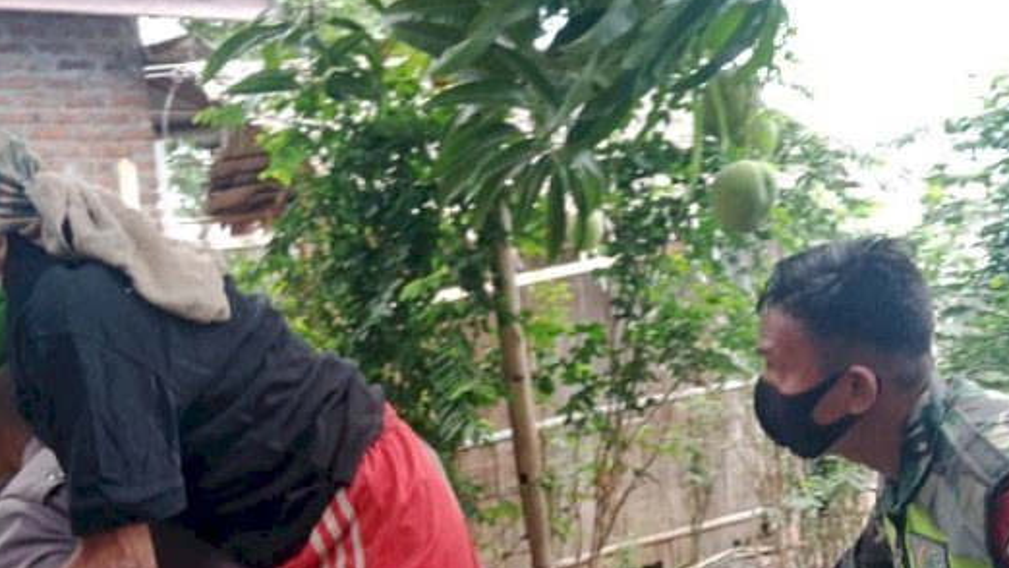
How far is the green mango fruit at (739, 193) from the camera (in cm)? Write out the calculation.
Edges: (743, 159), (743, 236)
True size ≈ 18.2 cm
Size in pixels = 236 − 159 = 77 px
Focal length ≈ 1170 px
Depth = focal length × true size ÷ size in pixels = 1170 × 18.2 ÷ 77 = 276.5 cm
